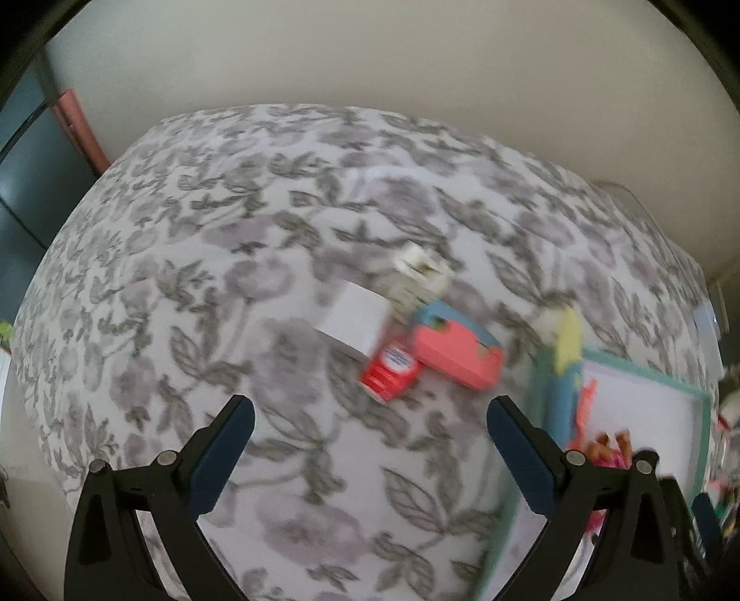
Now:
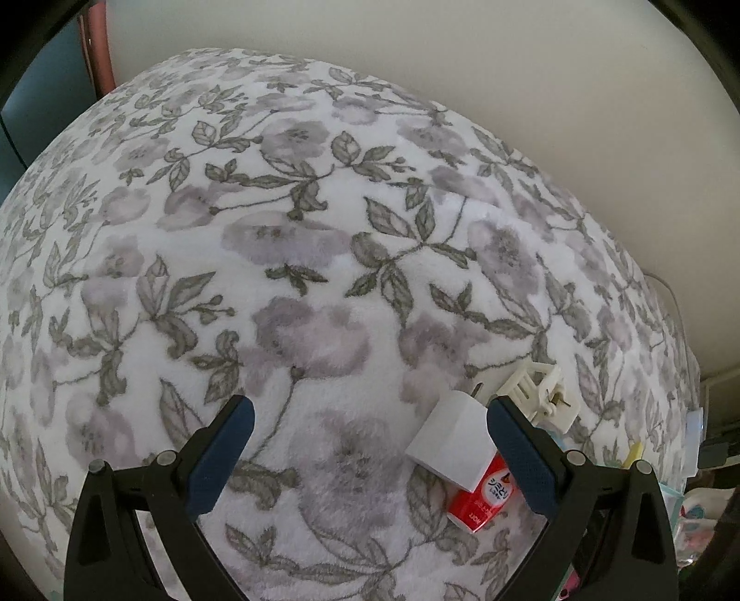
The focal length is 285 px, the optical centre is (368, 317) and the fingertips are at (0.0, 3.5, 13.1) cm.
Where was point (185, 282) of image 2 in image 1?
[185, 269]
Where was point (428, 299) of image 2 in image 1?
[332, 238]
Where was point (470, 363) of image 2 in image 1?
[370, 271]
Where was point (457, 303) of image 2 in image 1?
[356, 235]
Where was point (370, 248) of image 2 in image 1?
[288, 218]
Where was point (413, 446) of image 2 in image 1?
[319, 327]
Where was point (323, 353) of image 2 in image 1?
[263, 286]
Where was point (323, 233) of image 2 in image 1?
[261, 219]
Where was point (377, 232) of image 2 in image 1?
[295, 208]
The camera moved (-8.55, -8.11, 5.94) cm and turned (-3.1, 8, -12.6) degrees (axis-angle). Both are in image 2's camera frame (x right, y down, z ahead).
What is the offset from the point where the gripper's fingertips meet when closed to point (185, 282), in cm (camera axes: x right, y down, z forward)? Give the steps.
Match in image 1: (185, 269)
Lens distortion: too large to triangulate
Depth ~ 15.0 cm
Right of the camera ~ -11.4 cm
Down from the camera ~ -2.2 cm
From the fingertips = (right, down, depth) - fingertips = (-11.4, -2.2, 15.0) - (0.0, 3.5, 13.1) = (-11.4, -5.7, 1.9) cm
Between the fingers? no
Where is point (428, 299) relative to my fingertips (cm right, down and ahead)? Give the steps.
Match in image 1: (332, 238)
Lens distortion: small
Without the rotation = (332, 238) rotated by (3.1, -8, 12.6) degrees = (311, 208)
Shift in x = 311 - 428 = -117 px
Pixels from centre = 311 - 368 = -57 px
Depth = (focal length * move right - pixels from centre * move ahead) / shift = (285 * (-8.55) - (-57) * 5.94) / (-117) = (-2436.75 - (-338.58)) / (-117) = -2098.17 / (-117) = 17.9 cm
Right of the camera = (x - centre x) * depth / focal length = (428 - 368) * 17.9 / 285 = 3.8 cm
Down from the camera = (y - centre y) * depth / focal length = (299 - 317) * 17.9 / 285 = -1.1 cm
From the fingertips = (right, down, depth) - fingertips = (3.8, -1.1, 17.9) - (0.0, 3.5, 13.1) = (3.8, -4.6, 4.8) cm
Between the fingers? no
